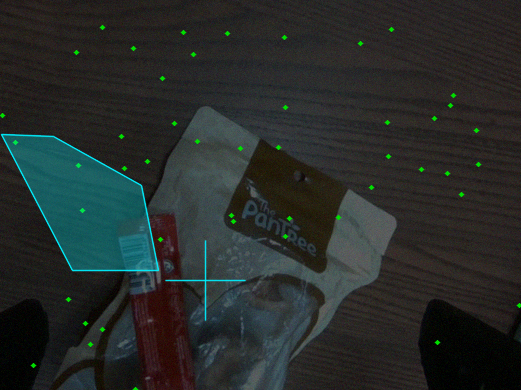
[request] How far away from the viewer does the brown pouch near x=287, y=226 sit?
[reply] Around 0.212 meters.
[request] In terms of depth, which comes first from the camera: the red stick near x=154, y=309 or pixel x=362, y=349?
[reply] The red stick near x=154, y=309.
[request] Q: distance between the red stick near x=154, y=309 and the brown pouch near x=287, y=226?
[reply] Around 0.089 meters.
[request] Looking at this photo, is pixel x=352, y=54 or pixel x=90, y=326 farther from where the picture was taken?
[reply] Pixel x=352, y=54.
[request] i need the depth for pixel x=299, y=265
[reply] Around 0.209 meters.
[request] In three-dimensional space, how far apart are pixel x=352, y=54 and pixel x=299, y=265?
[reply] Around 0.146 meters.
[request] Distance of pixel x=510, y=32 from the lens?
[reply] Around 0.271 meters.
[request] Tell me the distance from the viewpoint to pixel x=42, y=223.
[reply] Around 0.201 meters.
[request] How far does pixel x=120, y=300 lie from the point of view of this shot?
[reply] Around 0.197 meters.
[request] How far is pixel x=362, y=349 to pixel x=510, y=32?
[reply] Around 0.251 meters.
